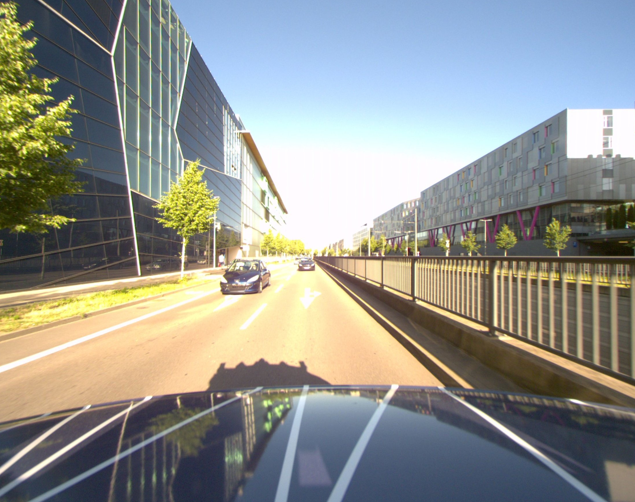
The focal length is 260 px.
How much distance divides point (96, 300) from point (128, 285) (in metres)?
4.85

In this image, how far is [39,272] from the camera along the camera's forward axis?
35.7ft

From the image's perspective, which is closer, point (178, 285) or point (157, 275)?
point (178, 285)

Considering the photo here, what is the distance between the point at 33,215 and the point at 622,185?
76305mm

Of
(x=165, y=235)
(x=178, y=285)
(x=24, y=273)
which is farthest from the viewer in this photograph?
(x=165, y=235)

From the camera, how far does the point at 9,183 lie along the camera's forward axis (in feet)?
20.5

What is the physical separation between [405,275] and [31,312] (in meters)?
10.9

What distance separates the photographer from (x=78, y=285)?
12815 millimetres

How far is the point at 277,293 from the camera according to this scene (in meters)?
12.1

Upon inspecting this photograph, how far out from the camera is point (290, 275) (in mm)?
22362

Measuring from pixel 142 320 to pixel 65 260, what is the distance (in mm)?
8667

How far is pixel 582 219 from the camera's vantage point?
2003 inches

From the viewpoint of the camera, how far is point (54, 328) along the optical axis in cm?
622

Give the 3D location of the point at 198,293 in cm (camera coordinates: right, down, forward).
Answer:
(-593, 209, 1274)

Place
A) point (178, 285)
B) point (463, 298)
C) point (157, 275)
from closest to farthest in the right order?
point (463, 298)
point (178, 285)
point (157, 275)

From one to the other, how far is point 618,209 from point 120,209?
6727cm

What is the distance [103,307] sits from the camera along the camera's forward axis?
332 inches

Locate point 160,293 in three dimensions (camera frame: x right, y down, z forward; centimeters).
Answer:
(-718, 193, 1165)

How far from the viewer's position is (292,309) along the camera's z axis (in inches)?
329

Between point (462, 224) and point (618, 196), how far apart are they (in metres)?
33.6

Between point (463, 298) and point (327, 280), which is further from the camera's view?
point (327, 280)

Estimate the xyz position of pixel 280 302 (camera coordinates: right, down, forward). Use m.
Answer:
(-1.41, 1.94, 9.84)

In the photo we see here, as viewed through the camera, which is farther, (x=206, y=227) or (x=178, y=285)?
(x=206, y=227)
